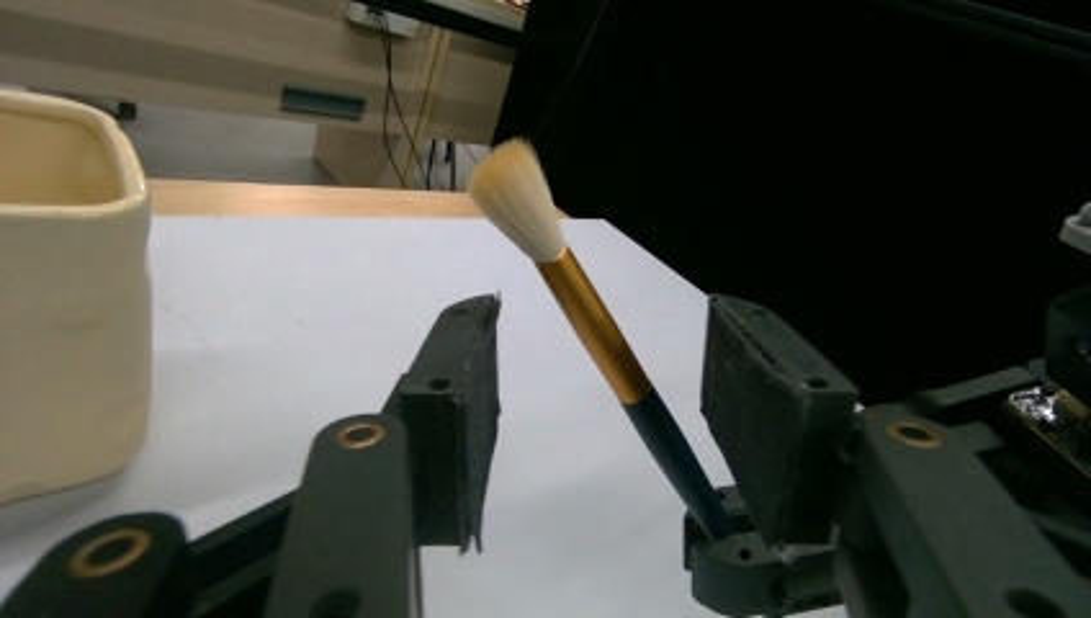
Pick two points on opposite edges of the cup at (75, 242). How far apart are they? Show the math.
Physical size ≈ 12.7 cm
Endpoints: (75, 104), (75, 485)
Size in the image = 485 - 104 = 381 px
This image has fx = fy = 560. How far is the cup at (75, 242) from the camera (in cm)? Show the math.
Depth = focal length * physical size / size in the image = 560 * 12.7 / 381 = 18.7 cm
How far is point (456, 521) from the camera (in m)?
0.077
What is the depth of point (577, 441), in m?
0.303
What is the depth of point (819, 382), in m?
0.074
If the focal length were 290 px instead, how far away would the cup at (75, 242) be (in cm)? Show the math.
Depth = focal length * physical size / size in the image = 290 * 12.7 / 381 = 9.7 cm
